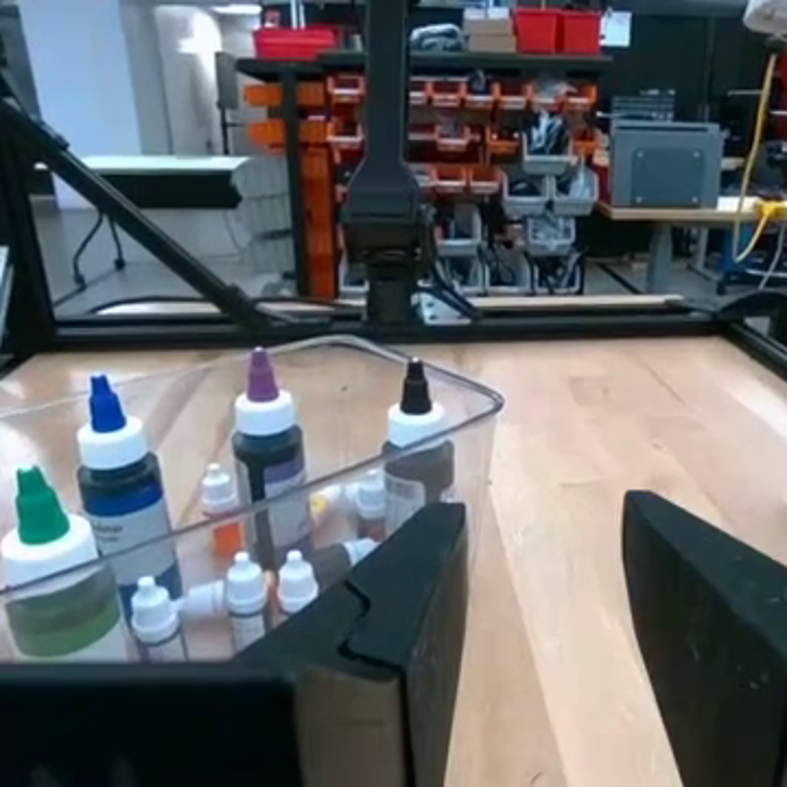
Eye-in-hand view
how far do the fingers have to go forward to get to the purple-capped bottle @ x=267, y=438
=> 19.6 centimetres
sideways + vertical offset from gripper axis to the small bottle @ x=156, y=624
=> left: 12.5 centimetres, down: 10.9 centimetres
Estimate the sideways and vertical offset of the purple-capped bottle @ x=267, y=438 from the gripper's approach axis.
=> left: 10.4 centimetres, down: 7.3 centimetres
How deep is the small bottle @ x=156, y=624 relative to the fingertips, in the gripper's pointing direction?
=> 11.2 centimetres
